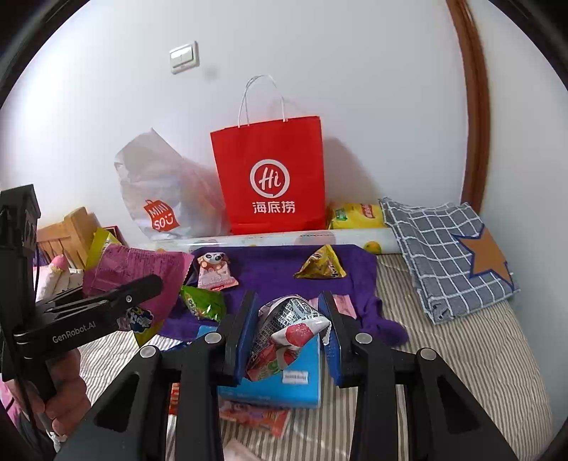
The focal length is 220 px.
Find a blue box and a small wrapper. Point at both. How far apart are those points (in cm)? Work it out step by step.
Blue box: at (271, 393), depth ≈ 17.8 cm
Small wrapper: at (322, 265), depth ≈ 36.3 cm
Difference in the image plane ≈ 13.3 cm
Depth difference = 36.3 − 17.8 = 18.5 cm
Straight-line distance = √(difference in the image plane² + depth difference²) = √(13.3² + 18.5²) = 22.8 cm
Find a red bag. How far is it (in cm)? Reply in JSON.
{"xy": [269, 164], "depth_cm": 41.6}
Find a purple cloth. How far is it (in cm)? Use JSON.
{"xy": [265, 271], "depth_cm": 41.9}
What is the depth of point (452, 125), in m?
0.413
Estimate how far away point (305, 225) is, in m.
0.477
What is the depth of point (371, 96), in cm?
42.0
